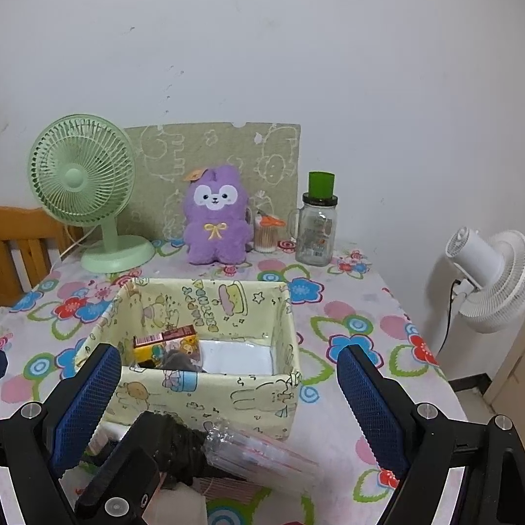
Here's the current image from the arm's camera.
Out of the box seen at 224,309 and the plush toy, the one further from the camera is the plush toy.
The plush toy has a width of 125 millimeters.
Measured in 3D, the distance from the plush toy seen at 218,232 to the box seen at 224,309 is 261 millimeters.
